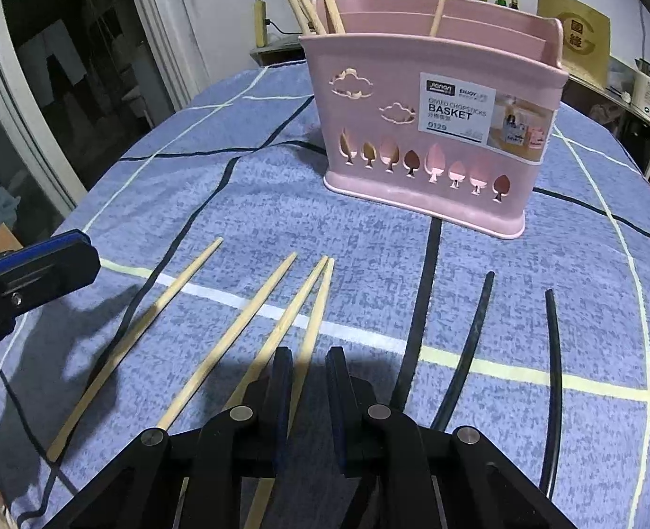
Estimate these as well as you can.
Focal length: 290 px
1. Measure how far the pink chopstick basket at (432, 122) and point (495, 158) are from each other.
~3.9 cm
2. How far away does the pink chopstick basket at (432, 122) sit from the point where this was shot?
About 13.5 cm.
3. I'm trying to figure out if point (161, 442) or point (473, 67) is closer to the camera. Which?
Point (161, 442) is in front.
